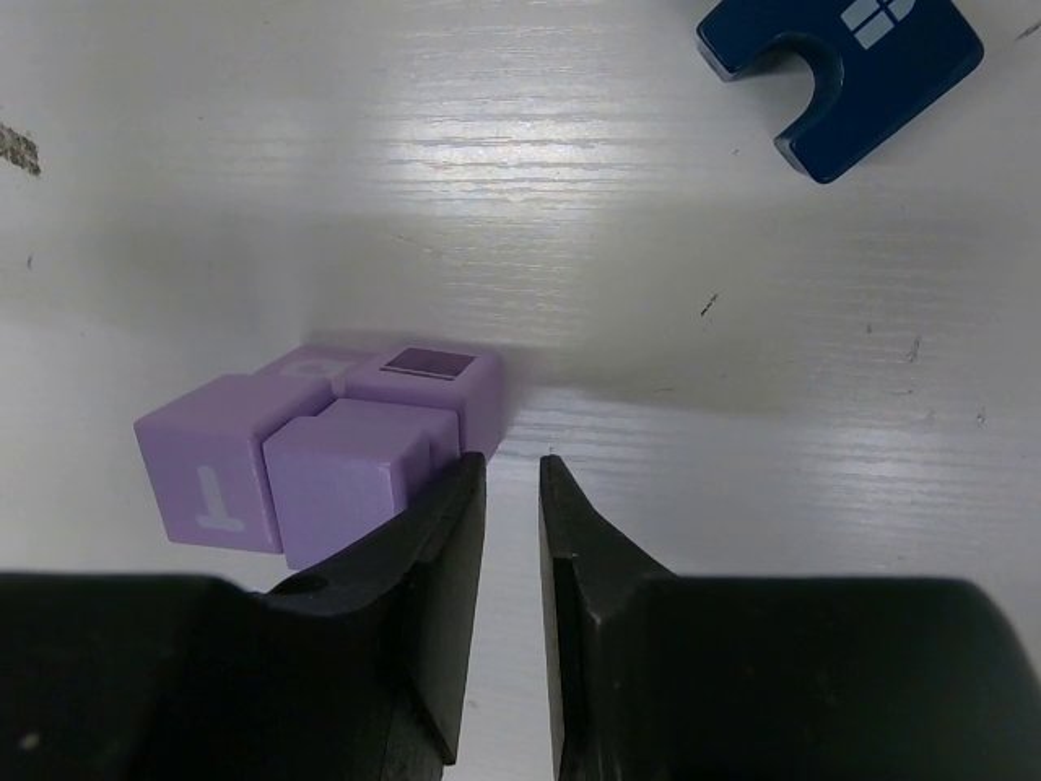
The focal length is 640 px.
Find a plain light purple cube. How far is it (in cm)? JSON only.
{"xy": [345, 471], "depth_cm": 11.8}
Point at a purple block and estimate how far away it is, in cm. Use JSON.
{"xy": [200, 440], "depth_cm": 12.5}
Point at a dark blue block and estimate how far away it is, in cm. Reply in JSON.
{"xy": [884, 57], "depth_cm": 10.0}
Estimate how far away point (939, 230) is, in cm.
13.3
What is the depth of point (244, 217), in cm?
17.2
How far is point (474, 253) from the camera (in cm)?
16.0
